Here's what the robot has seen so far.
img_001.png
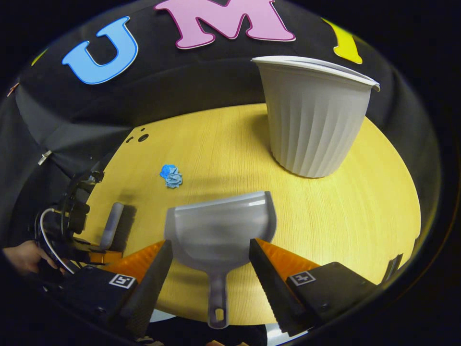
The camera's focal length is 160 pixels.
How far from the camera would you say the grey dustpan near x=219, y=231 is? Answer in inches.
About 9.8 in
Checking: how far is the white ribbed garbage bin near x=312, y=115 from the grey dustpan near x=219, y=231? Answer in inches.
About 10.1 in
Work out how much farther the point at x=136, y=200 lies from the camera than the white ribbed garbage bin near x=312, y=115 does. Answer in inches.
About 5.4 in
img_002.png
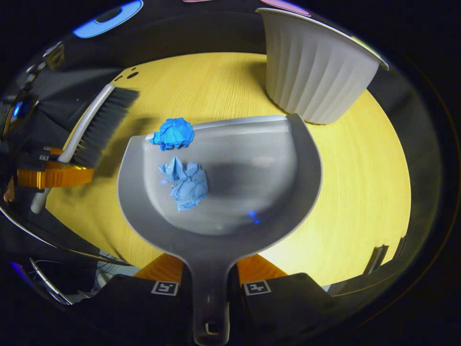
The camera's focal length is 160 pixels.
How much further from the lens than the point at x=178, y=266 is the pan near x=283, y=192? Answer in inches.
About 2.1 in
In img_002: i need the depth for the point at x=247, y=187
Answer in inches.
About 5.7 in
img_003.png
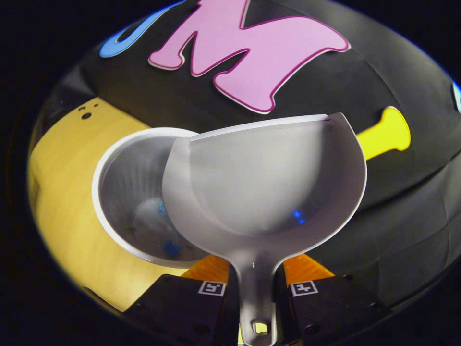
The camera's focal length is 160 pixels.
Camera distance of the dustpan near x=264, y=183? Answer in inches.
About 5.7 in
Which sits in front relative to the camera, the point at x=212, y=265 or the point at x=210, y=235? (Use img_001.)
The point at x=212, y=265
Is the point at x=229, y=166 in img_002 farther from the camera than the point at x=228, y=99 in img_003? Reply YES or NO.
NO
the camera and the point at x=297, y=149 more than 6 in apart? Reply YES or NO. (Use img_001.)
YES
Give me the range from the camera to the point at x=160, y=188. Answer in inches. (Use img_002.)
About 5.8 in
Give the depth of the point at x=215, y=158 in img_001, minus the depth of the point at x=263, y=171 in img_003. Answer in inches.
9.3 in
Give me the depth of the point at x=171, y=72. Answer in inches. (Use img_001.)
About 14.7 in
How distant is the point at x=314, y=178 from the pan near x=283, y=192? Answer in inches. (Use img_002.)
About 1.4 in
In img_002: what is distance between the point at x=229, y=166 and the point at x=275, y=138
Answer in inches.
About 2.3 in
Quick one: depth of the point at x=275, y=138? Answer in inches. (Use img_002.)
About 6.1 in
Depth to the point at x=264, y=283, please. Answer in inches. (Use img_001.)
About 3.4 in
